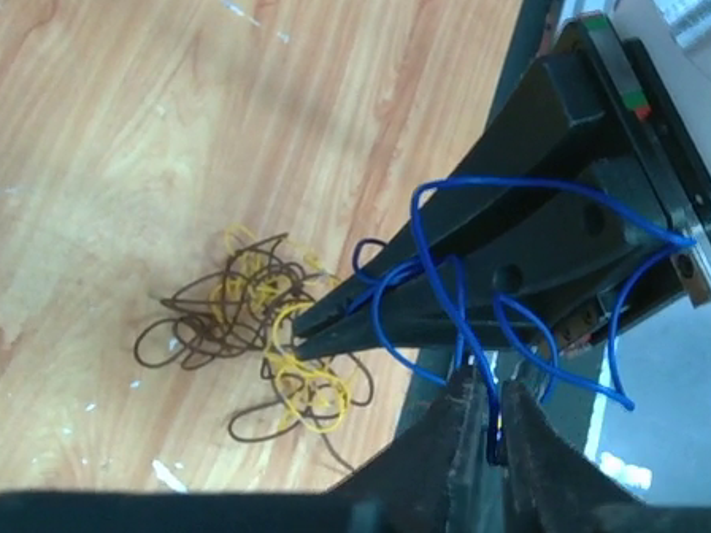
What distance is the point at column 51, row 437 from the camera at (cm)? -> 33.9
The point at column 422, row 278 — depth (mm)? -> 199
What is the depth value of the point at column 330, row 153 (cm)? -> 42.6
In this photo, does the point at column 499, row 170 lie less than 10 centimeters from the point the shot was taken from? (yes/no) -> No.
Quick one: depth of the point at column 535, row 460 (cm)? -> 8.8
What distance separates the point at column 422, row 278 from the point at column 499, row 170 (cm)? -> 4.0
